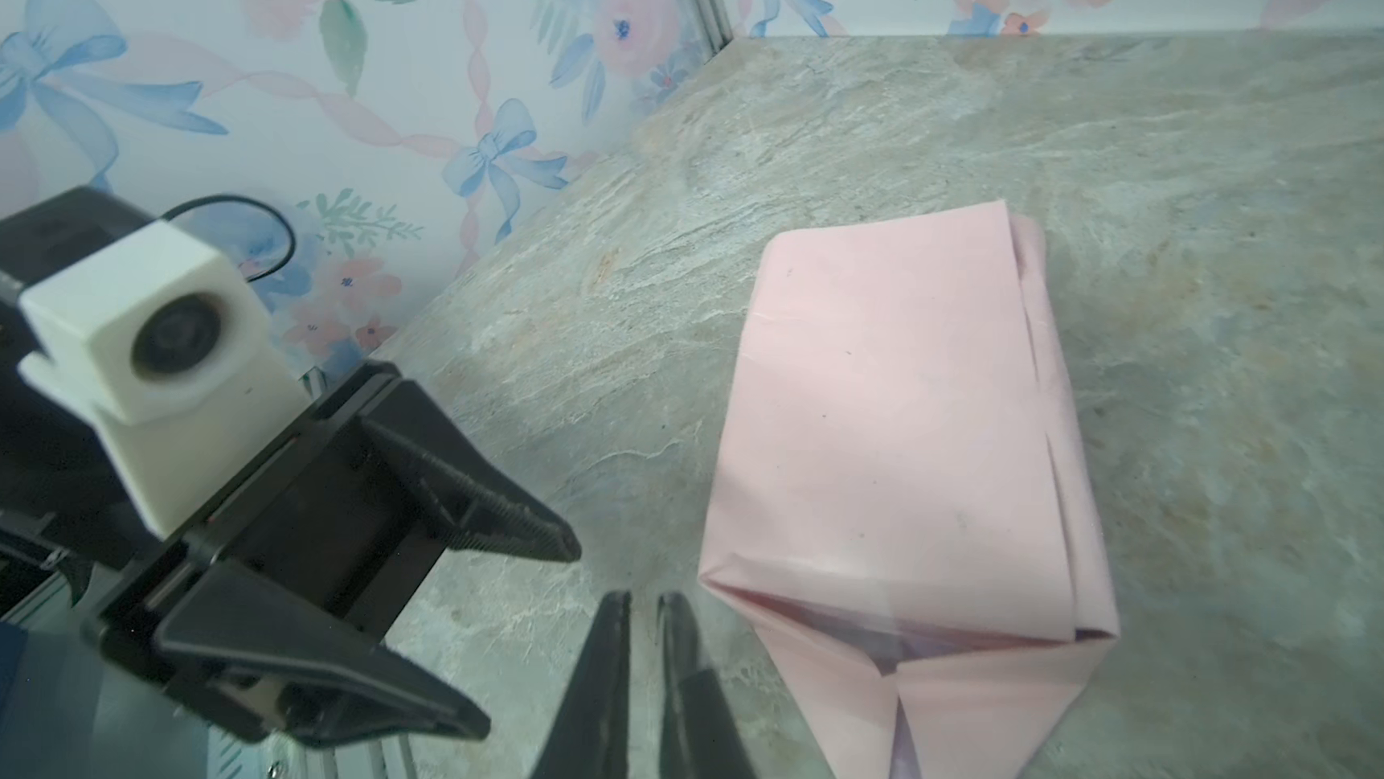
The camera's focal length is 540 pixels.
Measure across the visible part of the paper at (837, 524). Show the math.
Real span: about 14.3 cm
Endpoints: (701, 551), (1088, 477)
Span in pixels = sqrt((1088 - 701)^2 + (551 - 477)^2) = 394 px
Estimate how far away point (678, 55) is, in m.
0.83
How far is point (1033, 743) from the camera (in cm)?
20.8
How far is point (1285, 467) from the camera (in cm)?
22.9
